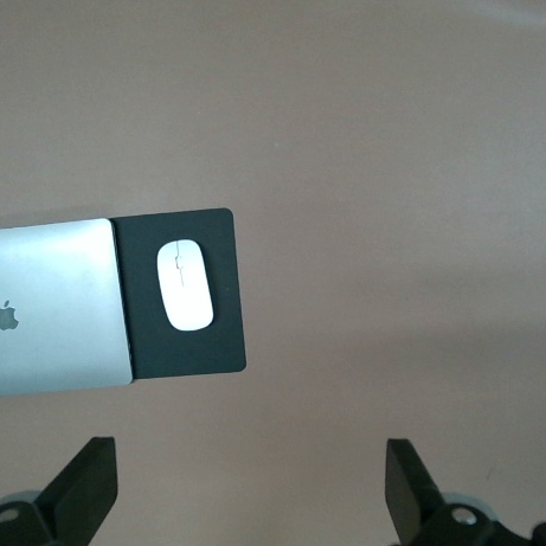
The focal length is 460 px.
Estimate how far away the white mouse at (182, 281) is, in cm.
56.9
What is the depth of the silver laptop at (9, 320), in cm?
58.3
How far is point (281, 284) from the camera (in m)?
0.58
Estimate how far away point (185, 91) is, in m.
0.56
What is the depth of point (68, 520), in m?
0.12
